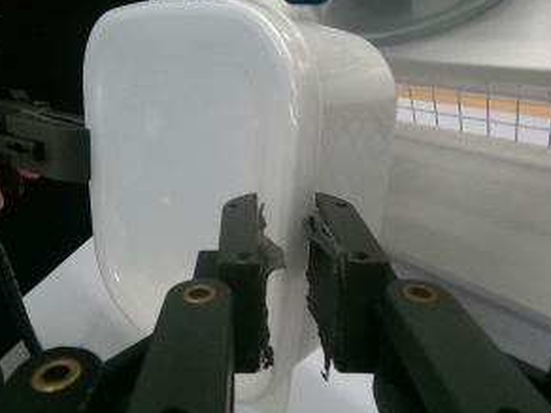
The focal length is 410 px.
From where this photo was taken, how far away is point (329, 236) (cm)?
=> About 9cm from the camera.
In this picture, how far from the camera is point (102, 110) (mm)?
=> Close to 168mm.
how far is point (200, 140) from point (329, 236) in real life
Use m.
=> Somewhere around 0.06m.
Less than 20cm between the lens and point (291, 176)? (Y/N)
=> Y
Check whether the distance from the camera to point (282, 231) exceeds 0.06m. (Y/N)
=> Y
